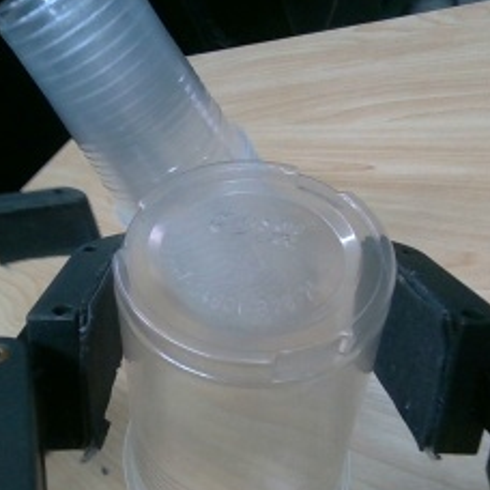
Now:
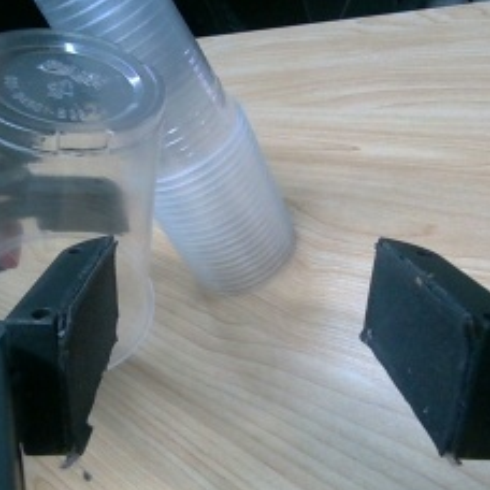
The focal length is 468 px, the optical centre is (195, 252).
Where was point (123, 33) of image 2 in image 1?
[105, 63]
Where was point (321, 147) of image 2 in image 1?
[331, 167]
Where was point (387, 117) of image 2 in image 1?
[401, 130]
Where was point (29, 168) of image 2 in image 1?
moved
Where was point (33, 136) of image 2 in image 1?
moved
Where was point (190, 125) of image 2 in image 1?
[190, 163]
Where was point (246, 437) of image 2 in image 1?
out of view
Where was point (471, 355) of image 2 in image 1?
on the gripper
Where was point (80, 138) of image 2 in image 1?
moved
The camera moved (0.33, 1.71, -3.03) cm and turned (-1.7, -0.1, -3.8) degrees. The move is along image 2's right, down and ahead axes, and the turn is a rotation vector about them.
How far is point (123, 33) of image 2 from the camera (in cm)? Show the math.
In image 1: (105, 63)
Lens distortion: small
Corrected for the turn = (105, 63) rotated by (1.7, 0.1, 3.8) degrees = (118, 41)
Parallax in y = 41 - 33 = 8 px, too small to triangulate
Depth by eye ≈ 18.9 cm
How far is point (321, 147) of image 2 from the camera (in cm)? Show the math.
In image 1: (331, 167)
Lens distortion: small
Corrected for the turn = (331, 167) rotated by (1.7, 0.1, 3.8) degrees = (338, 162)
Parallax in x = 338 - 321 = 17 px
Pixels from centre = 338 - 195 = 143 px
Depth = (focal length · move right - pixels from centre · move ahead) / parallax = (468 · 0.33 - 143 · (-3.03)) / 17 = (154.44 - (-433.29)) / 17 = 587.73 / 17 = 34.6 cm
